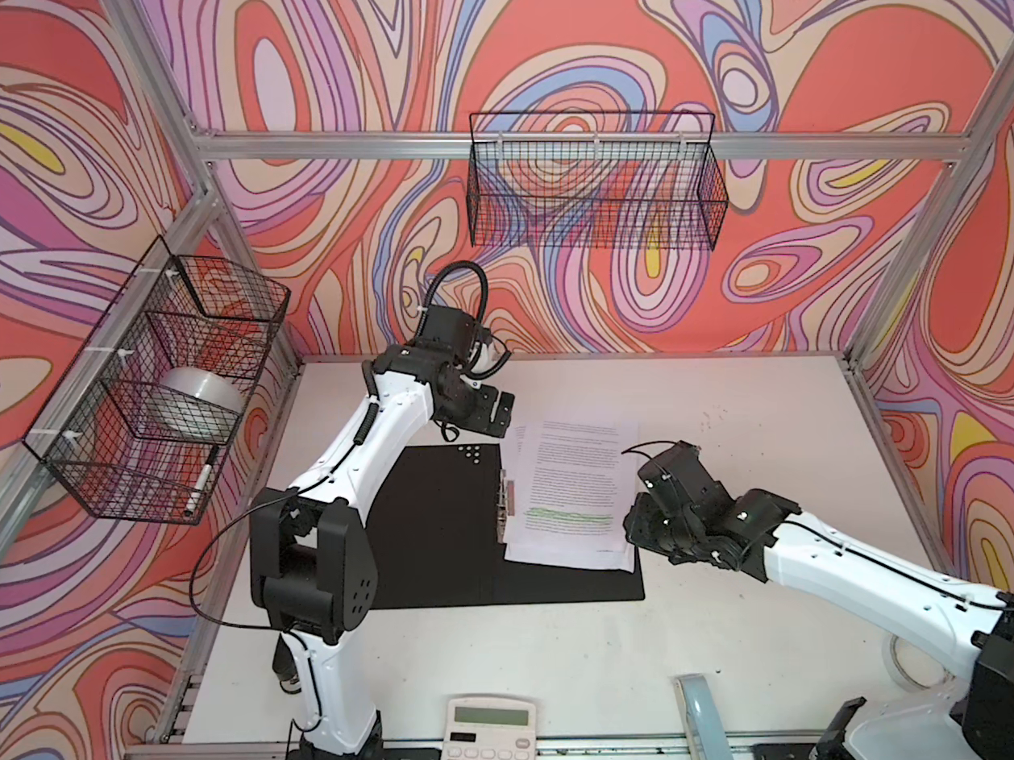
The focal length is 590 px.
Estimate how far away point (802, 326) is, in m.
1.250
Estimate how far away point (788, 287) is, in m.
1.159
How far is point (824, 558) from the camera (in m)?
0.530
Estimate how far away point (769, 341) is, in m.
1.275
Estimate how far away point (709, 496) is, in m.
0.638
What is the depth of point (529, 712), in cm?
76.7
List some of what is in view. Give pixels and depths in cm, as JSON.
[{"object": "white desk calculator", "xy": [490, 742], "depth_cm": 75.5}]
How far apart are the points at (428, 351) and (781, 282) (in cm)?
78.9
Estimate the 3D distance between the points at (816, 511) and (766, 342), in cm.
41.5
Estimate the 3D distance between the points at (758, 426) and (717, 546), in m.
0.597
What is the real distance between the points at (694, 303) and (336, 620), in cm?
92.4
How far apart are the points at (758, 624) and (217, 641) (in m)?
0.804
